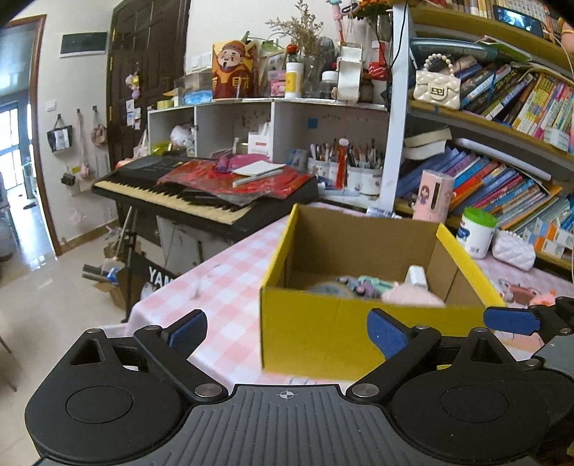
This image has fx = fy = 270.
- far object the pink checked tablecloth located at (230, 272) vs the white charger plug located at (416, 276): the pink checked tablecloth
- the pink cylinder located at (431, 195) camera range: 21.2 inches
- est. distance the spot at (90, 176) to the yellow cardboard box located at (359, 337): 98.5 inches
